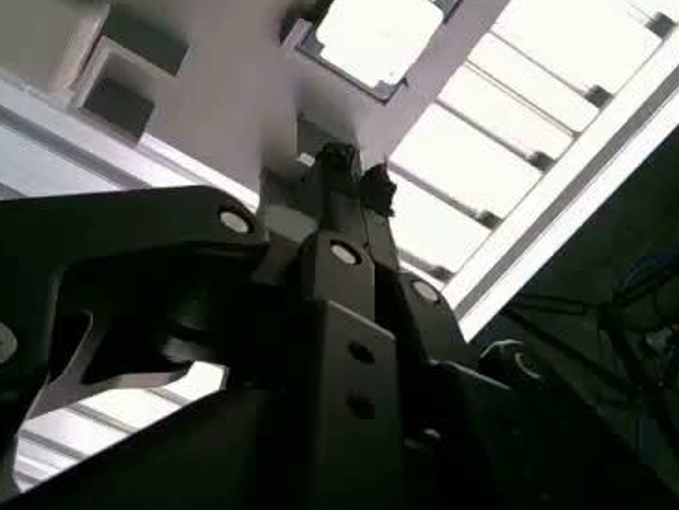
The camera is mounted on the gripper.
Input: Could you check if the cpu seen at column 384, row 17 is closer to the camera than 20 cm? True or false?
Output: False
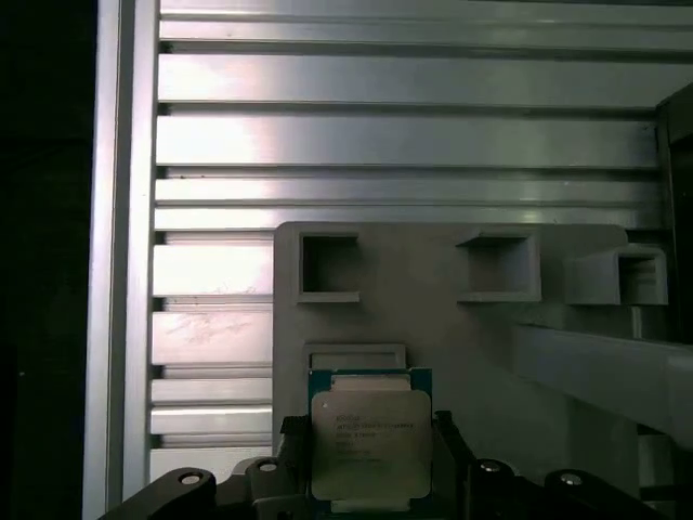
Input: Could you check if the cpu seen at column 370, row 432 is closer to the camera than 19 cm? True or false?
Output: True
